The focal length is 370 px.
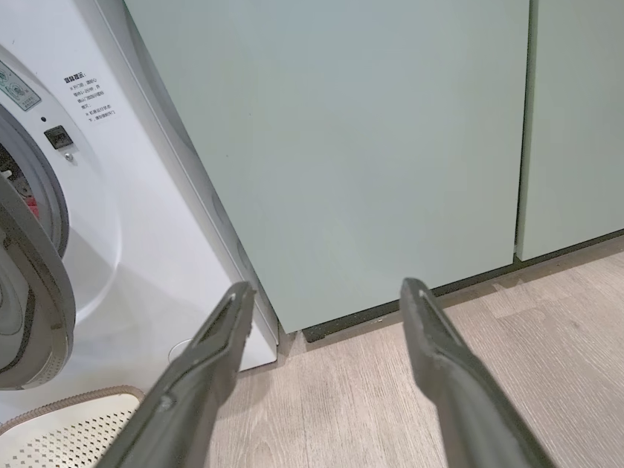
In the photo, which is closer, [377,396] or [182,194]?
[182,194]

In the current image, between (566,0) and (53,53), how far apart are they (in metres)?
0.541

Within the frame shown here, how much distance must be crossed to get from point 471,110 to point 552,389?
0.412 m

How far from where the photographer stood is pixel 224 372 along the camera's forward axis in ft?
0.263

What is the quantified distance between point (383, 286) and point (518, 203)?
0.805 feet

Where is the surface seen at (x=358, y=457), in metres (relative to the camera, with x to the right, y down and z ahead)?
(0.067, 0.317, 0.508)

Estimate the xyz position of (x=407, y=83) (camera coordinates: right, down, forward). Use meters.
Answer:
(0.111, -0.172, 0.412)

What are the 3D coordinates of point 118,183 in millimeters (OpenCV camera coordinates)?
(-224, -58, 424)

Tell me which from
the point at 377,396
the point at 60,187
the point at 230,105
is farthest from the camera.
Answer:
the point at 377,396

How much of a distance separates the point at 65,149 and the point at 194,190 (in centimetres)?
14.6

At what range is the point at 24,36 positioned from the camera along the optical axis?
332 mm

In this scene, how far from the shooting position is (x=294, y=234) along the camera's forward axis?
0.506 metres

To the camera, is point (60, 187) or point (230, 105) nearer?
point (230, 105)

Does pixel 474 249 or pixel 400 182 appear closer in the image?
pixel 400 182

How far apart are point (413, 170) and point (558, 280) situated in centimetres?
40.3

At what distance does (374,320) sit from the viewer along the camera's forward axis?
69.1 centimetres

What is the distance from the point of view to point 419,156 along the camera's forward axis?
466mm

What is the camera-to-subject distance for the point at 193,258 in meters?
0.498

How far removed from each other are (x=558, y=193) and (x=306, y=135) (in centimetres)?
40.1

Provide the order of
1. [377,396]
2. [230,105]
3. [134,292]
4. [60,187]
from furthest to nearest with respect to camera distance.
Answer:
1. [377,396]
2. [134,292]
3. [60,187]
4. [230,105]

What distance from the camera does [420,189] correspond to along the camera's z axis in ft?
1.624

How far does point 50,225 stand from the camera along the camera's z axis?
1.513 ft

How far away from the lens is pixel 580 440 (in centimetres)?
44.6
